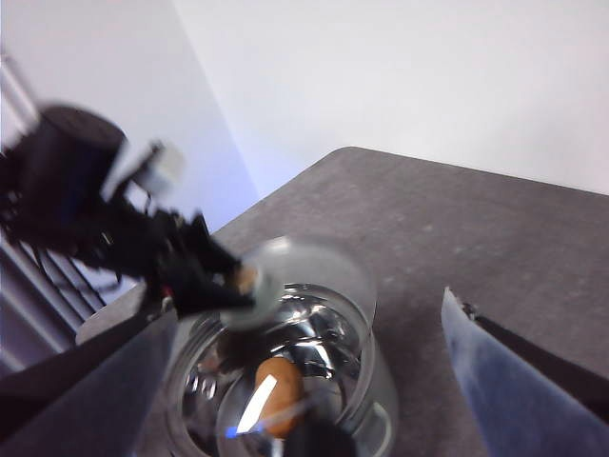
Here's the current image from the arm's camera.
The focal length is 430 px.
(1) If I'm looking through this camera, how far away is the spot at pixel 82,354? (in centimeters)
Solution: It's 7.7 centimeters away.
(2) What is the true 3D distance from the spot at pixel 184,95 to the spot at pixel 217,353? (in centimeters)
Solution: Somewhere around 115.8 centimeters.
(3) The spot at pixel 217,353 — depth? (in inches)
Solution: Estimated at 20.5 inches.
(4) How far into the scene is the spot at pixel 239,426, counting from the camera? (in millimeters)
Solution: It's about 61 millimeters away.
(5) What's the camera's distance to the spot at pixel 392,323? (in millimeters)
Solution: About 625 millimeters from the camera.
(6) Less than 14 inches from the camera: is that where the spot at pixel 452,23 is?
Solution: no
